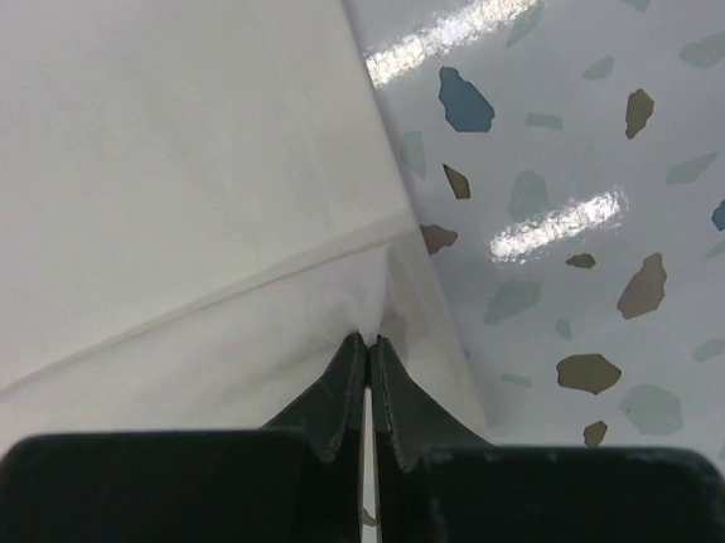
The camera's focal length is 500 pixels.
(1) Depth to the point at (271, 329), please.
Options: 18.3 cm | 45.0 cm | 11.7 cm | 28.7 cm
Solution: 18.3 cm
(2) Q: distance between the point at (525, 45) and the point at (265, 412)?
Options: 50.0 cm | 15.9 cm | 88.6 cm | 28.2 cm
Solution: 15.9 cm
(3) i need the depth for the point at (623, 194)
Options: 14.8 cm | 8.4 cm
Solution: 14.8 cm
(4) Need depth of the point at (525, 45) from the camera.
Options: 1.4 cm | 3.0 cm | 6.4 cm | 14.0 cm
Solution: 14.0 cm
